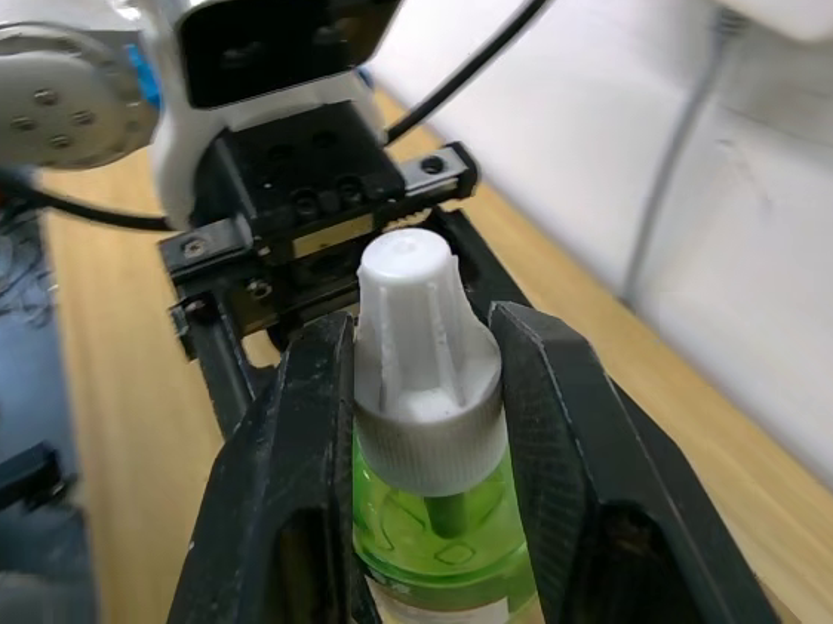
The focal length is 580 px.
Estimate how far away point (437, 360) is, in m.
0.086
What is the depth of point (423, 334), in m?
0.084
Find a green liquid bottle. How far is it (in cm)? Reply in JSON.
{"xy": [436, 516], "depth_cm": 9.7}
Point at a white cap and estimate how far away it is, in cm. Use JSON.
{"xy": [429, 408], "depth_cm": 8.7}
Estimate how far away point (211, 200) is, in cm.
14.6
